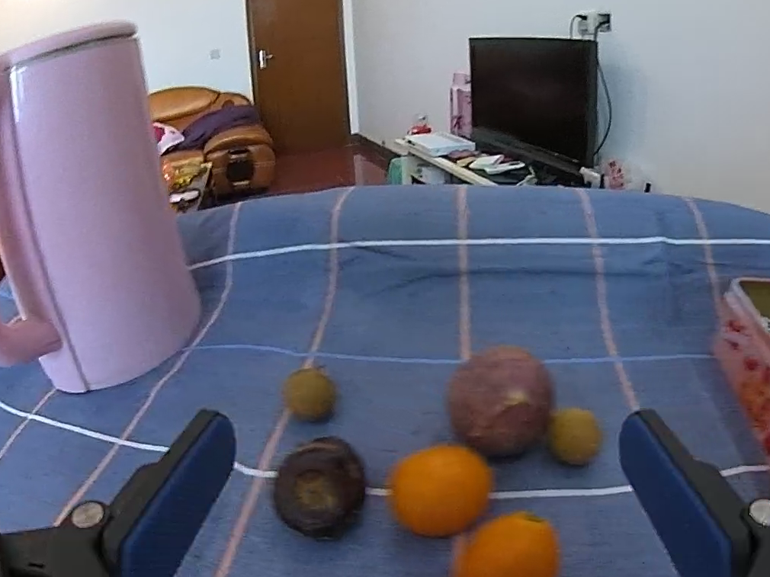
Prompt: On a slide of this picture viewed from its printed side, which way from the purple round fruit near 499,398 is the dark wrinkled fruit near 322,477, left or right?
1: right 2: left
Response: 2: left

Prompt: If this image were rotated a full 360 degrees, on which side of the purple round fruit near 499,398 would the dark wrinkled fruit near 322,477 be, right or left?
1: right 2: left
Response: 2: left

